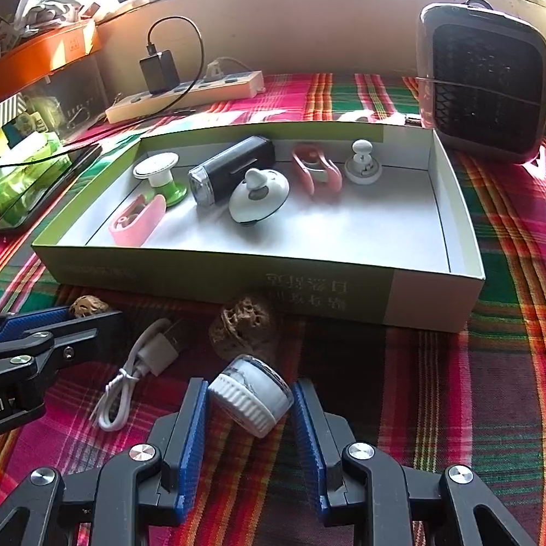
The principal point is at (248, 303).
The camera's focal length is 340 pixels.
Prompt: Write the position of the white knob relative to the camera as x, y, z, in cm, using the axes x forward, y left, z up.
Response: (18.4, -0.6, 6.0)

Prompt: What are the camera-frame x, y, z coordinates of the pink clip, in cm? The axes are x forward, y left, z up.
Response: (19.8, 6.8, 5.3)

